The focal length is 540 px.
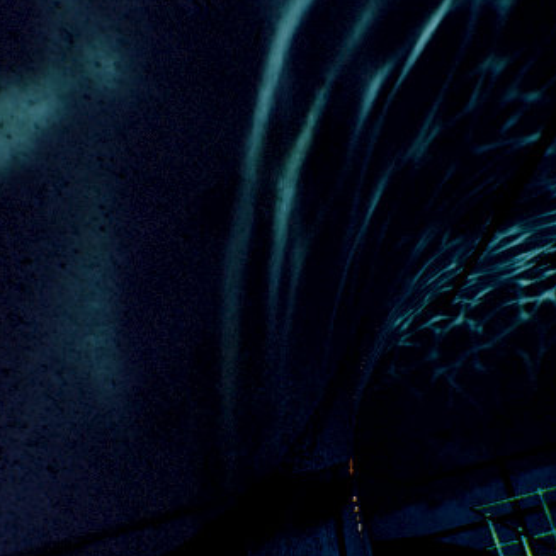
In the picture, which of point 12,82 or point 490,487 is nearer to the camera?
point 12,82

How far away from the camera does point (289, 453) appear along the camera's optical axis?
4.71 feet

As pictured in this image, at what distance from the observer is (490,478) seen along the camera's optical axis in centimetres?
808

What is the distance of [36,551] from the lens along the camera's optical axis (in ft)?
2.66

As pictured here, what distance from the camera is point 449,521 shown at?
7977 millimetres

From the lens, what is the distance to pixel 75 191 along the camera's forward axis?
2.97 feet

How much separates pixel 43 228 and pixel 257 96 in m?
0.54

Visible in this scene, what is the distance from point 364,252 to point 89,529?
1.61 metres

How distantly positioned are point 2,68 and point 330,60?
0.78 metres

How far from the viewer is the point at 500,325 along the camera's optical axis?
7885mm

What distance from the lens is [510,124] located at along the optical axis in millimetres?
3199

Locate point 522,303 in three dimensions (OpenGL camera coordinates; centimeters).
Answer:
(345, -40, -768)

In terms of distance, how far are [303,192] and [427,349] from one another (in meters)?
7.03

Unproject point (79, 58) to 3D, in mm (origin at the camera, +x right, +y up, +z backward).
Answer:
(-311, 335, -891)

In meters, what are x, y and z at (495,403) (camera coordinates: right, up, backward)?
(3.37, -1.99, -8.28)

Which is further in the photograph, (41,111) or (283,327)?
(283,327)

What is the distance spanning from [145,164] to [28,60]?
0.23 m

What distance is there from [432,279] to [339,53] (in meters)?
4.49

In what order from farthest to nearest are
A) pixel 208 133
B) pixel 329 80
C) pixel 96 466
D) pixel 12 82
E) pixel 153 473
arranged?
pixel 329 80 → pixel 208 133 → pixel 153 473 → pixel 96 466 → pixel 12 82

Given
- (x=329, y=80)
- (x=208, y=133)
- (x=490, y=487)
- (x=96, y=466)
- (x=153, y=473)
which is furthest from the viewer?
(x=490, y=487)

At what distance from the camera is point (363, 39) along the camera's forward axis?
1438 millimetres

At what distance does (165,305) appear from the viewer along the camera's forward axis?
103cm
